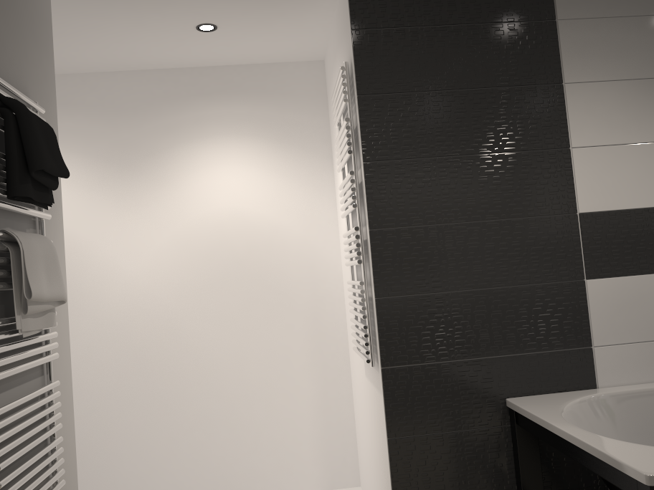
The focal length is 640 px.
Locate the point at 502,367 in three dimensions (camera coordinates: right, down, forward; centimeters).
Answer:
(72, 50, 261)

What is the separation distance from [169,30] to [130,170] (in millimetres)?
898

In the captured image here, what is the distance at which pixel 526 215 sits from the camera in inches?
104

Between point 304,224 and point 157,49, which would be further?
point 304,224

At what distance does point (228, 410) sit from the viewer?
3.68 metres

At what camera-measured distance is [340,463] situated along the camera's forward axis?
3.72 meters

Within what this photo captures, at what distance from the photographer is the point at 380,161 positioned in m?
2.61

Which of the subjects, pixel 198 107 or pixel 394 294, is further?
pixel 198 107

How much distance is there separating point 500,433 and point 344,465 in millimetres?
1376

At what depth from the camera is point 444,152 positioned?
2.63m

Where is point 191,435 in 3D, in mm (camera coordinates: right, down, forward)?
(-770, 1088, 3660)

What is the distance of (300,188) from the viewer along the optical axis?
378 cm

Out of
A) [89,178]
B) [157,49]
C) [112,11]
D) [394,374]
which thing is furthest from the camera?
[89,178]

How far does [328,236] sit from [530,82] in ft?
5.03

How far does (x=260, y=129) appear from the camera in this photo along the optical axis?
377 centimetres

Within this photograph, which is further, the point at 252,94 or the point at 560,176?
the point at 252,94

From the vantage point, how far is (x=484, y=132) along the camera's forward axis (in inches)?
104

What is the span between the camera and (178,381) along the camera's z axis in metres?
3.67

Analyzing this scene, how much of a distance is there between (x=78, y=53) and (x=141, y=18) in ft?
1.95

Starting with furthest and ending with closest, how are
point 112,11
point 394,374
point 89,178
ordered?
1. point 89,178
2. point 112,11
3. point 394,374

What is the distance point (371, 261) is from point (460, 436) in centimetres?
79

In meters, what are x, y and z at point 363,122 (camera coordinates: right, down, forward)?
(0.15, -0.51, 2.61)

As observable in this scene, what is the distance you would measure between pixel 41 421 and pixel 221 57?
7.57 ft
